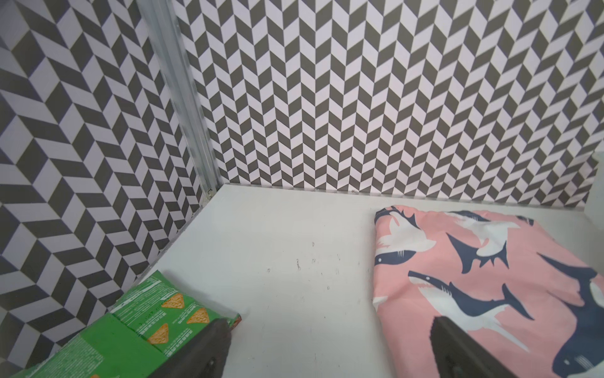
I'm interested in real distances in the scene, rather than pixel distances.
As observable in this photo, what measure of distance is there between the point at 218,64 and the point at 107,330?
0.390 m

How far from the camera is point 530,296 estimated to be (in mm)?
243

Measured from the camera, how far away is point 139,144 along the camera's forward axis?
33.6 cm

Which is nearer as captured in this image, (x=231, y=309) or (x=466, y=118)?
(x=231, y=309)

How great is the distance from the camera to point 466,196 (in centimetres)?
47.6

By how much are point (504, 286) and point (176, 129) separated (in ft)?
1.860

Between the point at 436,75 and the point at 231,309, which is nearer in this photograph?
the point at 231,309

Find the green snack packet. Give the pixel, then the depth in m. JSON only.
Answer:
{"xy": [137, 322], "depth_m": 0.225}

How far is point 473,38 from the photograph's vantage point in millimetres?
326

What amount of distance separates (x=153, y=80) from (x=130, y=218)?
0.216 m

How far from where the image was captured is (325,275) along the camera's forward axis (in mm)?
297

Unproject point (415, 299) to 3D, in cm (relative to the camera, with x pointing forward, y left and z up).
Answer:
(23.8, -11.6, -10.8)

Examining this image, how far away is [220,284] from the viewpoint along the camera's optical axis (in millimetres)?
286

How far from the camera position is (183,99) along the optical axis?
39.4 cm

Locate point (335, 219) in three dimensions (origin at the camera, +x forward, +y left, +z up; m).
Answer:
(0.395, -0.045, -0.039)

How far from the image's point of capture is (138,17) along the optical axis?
317mm

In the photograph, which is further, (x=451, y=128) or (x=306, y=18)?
(x=451, y=128)

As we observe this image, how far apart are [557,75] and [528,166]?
157 millimetres
